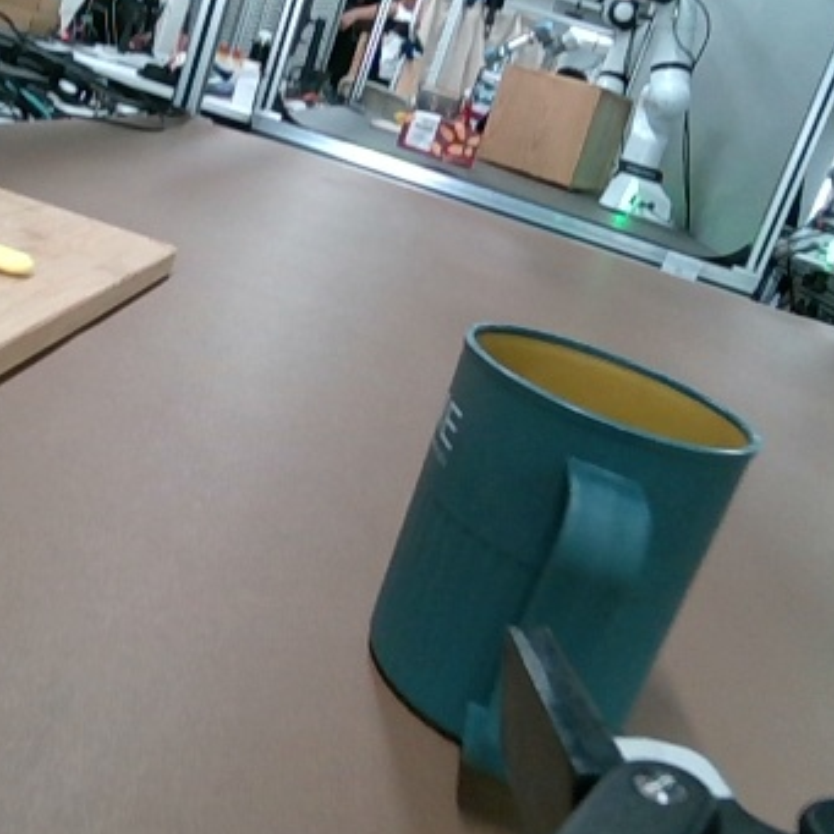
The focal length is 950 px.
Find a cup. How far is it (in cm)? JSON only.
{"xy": [580, 473], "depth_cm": 21.6}
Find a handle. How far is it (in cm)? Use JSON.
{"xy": [597, 558], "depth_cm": 20.3}
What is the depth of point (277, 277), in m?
0.685
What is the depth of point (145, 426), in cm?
37.1
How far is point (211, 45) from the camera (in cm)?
159.3
